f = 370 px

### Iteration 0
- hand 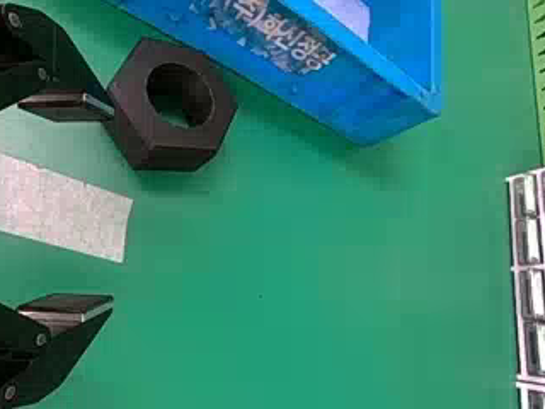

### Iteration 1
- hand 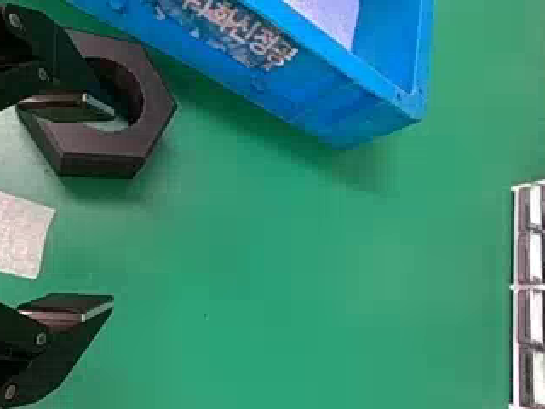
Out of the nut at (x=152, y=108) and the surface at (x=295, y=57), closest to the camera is the nut at (x=152, y=108).
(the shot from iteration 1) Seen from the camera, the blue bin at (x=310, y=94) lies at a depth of 13.1in.
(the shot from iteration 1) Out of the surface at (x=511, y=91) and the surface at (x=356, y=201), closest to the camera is the surface at (x=356, y=201).
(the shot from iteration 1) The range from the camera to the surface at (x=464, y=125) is 21.5in.
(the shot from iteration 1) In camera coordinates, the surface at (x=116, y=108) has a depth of 11.2in.
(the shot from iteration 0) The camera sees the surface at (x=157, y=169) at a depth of 11.4in.
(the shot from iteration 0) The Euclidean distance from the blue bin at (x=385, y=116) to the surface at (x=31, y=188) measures 12.5in.
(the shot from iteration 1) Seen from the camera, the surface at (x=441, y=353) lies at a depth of 17.2in.
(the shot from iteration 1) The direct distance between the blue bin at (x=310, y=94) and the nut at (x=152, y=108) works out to 5.8in.
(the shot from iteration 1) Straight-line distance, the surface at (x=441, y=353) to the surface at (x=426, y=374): 1.4in.
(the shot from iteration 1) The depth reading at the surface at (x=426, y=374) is 16.4in.
